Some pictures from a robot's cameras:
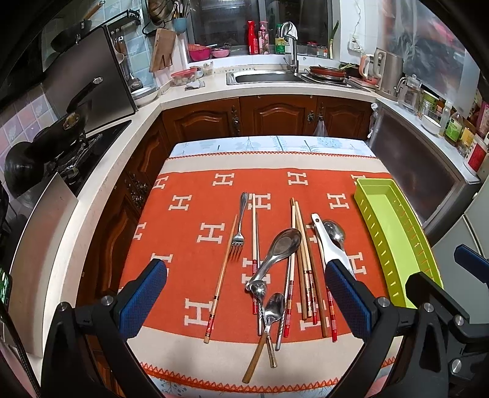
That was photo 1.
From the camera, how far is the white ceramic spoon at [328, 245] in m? The white ceramic spoon at [328, 245] sits about 0.304 metres away.
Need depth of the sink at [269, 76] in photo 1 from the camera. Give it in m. Roughly 0.891 metres from the viewpoint.
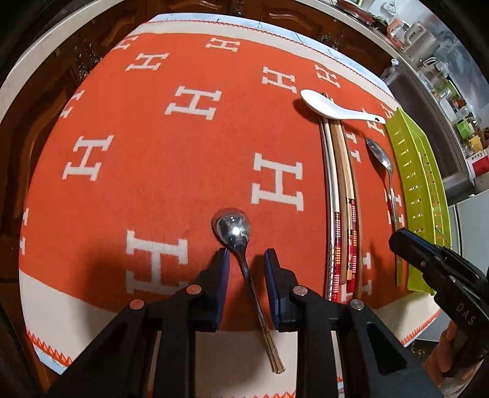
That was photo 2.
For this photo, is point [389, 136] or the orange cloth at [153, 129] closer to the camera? Going with the orange cloth at [153, 129].
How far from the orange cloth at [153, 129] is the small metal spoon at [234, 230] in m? Just about 0.113 metres.
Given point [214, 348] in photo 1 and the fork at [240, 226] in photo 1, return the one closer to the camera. The nearer one is point [214, 348] in photo 1.
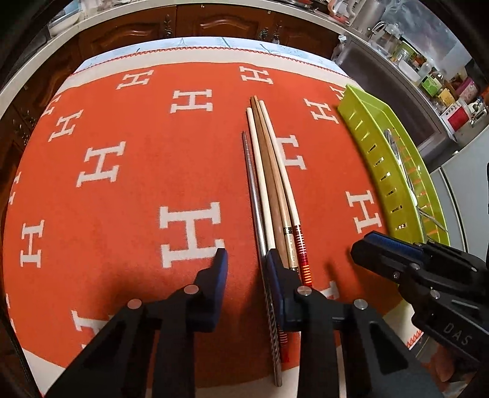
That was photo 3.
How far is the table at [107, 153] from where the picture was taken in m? Depth: 0.139 metres.
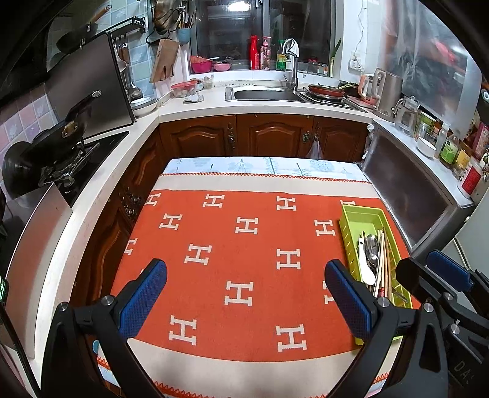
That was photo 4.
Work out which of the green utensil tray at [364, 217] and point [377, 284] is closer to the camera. Point [377, 284] is in front.
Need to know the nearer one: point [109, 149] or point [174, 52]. It looks like point [109, 149] is nearer.
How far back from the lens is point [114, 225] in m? I'd say 0.432 metres.
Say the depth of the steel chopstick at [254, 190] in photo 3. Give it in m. 0.152 metres, roughly.
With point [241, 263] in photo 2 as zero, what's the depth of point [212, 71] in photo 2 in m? Just about 0.050 metres.
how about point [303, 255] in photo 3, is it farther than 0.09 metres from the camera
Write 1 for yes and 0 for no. 1
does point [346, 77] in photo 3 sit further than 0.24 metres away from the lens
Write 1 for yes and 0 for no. 1
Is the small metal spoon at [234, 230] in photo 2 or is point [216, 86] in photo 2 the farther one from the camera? Point [216, 86] in photo 2 lies farther out.
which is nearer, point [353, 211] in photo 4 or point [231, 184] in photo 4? Point [353, 211] in photo 4 is nearer.
